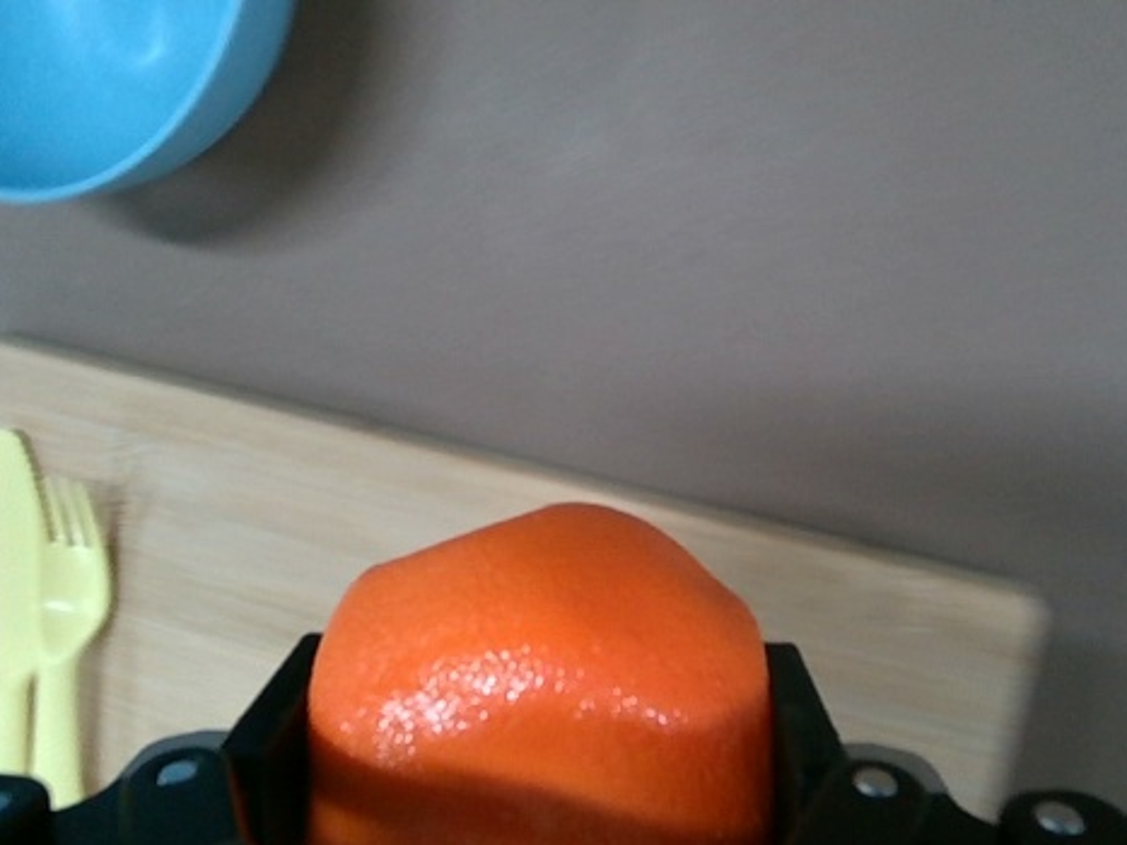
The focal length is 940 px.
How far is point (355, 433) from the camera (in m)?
0.27
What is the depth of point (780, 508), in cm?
25.7
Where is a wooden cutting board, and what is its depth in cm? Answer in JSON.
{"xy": [249, 505], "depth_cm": 27.8}
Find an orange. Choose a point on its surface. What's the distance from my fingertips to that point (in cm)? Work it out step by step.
Where the fingertips would meet: pixel (549, 712), depth ≈ 16.4 cm
Orange: pixel (544, 708), depth ≈ 12.1 cm
Ahead = object depth - fingertip depth = 12.1 - 16.4 = -4.3 cm
Right of the fingertips ≈ 0.2 cm
Down from the fingertips ≈ -1.7 cm
Distance = sqrt(ahead^2 + right^2 + down^2) = sqrt((-4.3)^2 + 0.2^2 + (-1.7)^2) = 4.6 cm
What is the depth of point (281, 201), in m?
0.28
